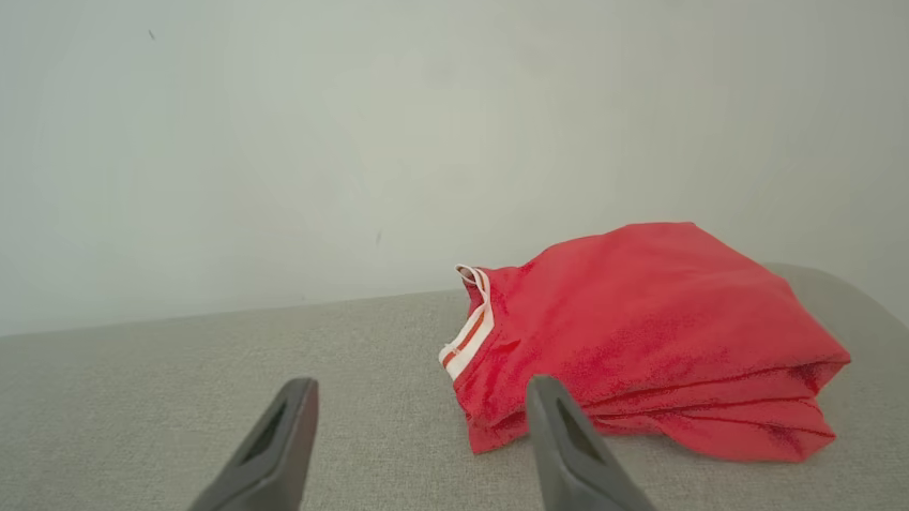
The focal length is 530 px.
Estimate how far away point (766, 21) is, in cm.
46.5
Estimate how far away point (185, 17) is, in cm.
50.0
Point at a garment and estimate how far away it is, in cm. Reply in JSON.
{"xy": [683, 346], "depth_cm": 27.6}
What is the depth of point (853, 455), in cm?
27.9
